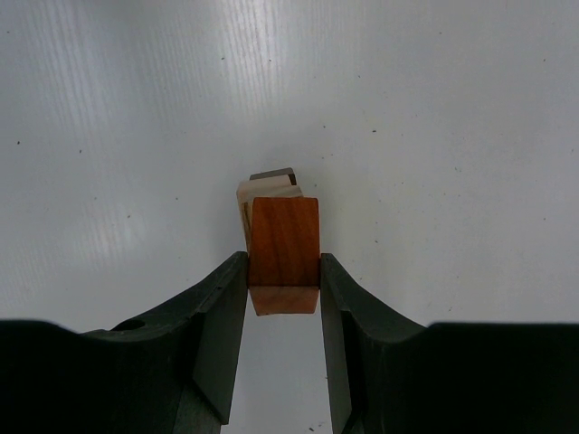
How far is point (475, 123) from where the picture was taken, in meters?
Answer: It's 0.250 m away.
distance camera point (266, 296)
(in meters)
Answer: Roughly 0.151 m.
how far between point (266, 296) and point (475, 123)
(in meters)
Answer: That's roughly 0.197 m.
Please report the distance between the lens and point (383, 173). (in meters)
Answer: The camera is 0.255 m from point (383, 173).
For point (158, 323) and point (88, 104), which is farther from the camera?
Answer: Point (88, 104), by depth.
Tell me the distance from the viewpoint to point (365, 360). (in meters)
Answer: I'd estimate 0.052 m.
